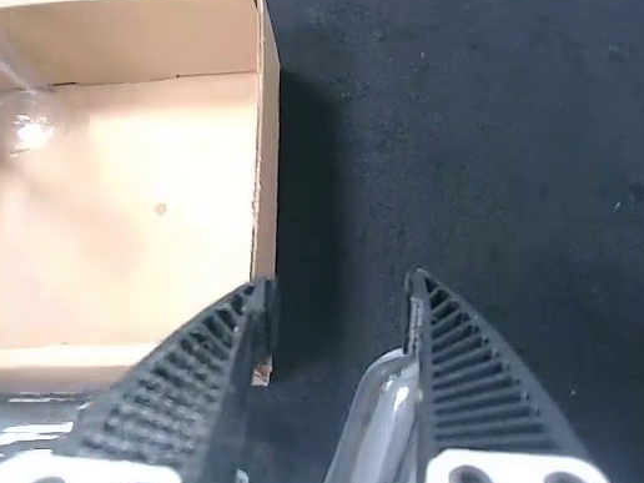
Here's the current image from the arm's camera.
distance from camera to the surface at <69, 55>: 24.3 centimetres
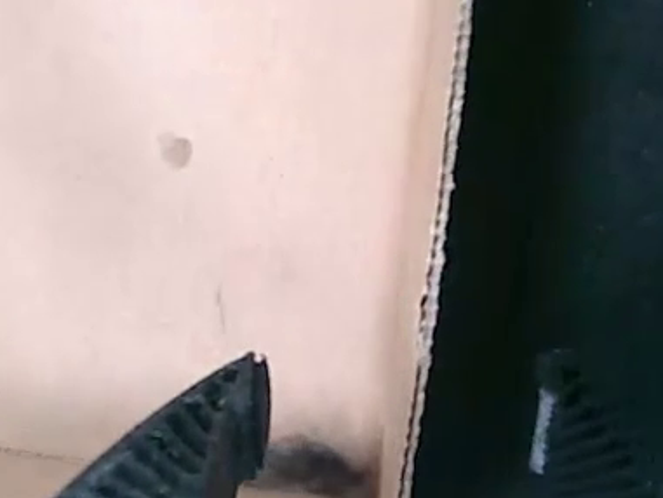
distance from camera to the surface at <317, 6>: 16.2 centimetres
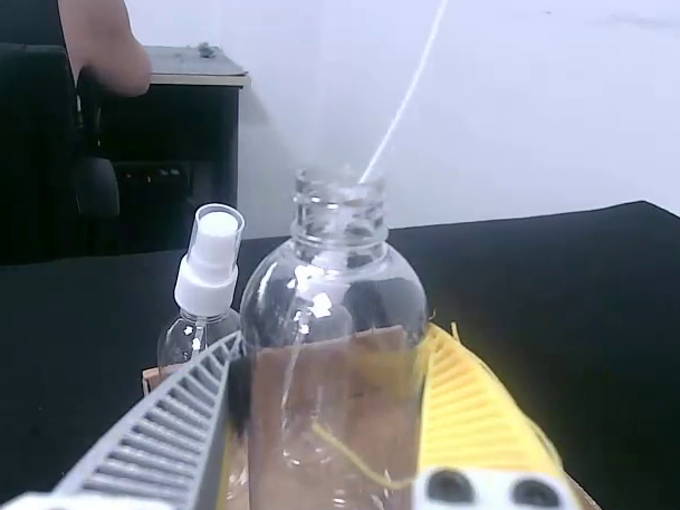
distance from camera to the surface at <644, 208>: 75.0 centimetres
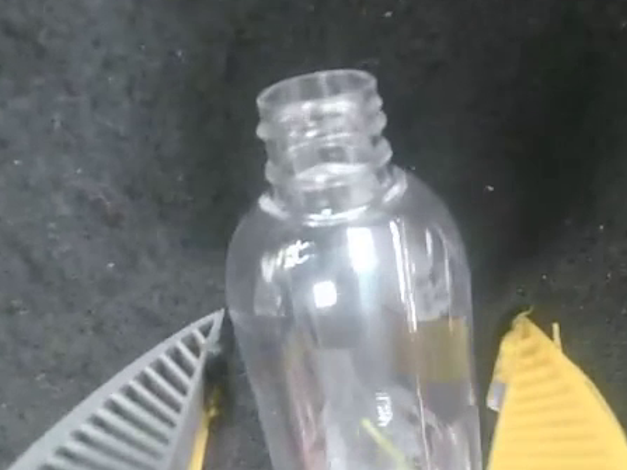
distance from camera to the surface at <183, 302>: 13.5 centimetres
